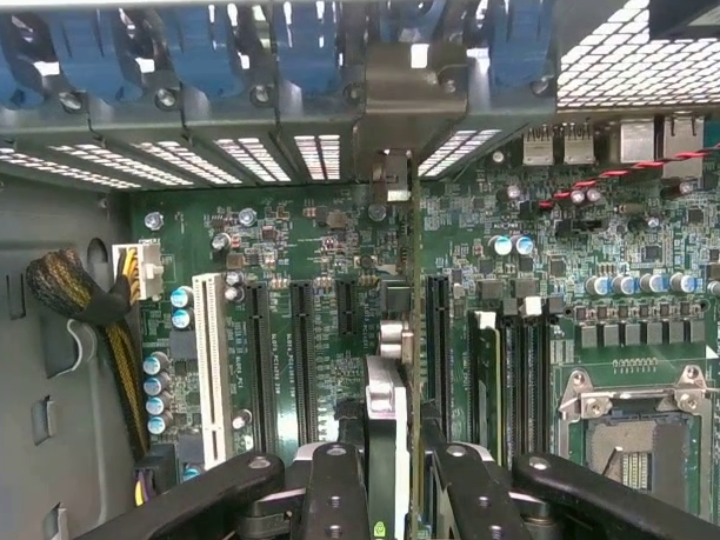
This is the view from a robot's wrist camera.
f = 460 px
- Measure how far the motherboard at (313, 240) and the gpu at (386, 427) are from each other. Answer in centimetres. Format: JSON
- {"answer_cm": 10.5}
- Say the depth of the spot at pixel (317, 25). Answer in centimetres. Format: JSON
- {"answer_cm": 8.6}
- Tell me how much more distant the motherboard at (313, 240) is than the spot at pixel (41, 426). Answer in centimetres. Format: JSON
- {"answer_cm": 5.9}
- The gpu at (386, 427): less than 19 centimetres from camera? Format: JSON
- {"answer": true}
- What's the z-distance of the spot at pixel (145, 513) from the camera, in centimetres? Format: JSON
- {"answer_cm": 8.1}
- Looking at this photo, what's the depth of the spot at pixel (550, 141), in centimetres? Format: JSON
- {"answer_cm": 19.6}
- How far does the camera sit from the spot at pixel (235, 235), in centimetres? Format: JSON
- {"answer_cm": 20.9}
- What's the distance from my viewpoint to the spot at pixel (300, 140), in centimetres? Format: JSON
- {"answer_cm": 12.1}
